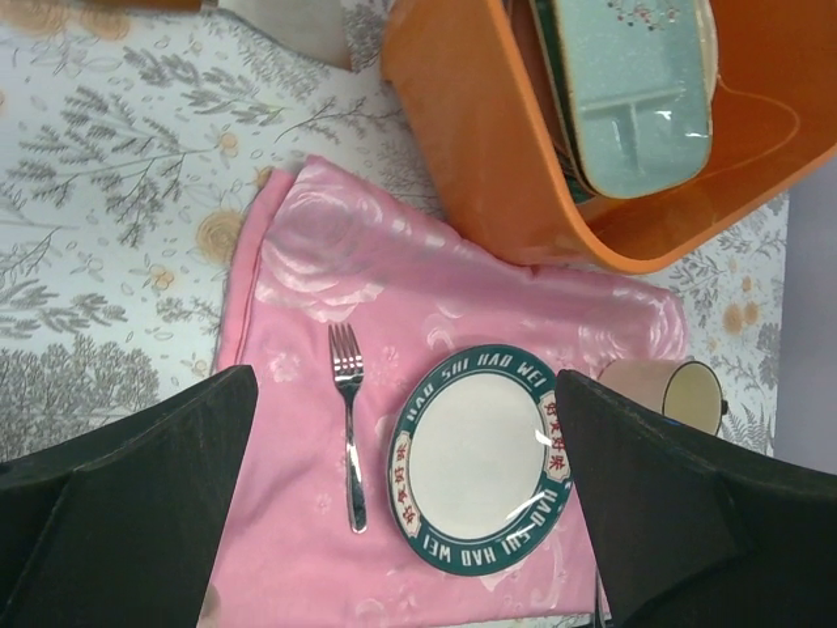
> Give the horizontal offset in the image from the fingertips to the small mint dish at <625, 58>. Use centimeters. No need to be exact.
Right by 17 cm
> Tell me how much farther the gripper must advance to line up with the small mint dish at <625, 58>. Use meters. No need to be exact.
~0.34 m
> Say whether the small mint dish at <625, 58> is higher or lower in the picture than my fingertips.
Higher
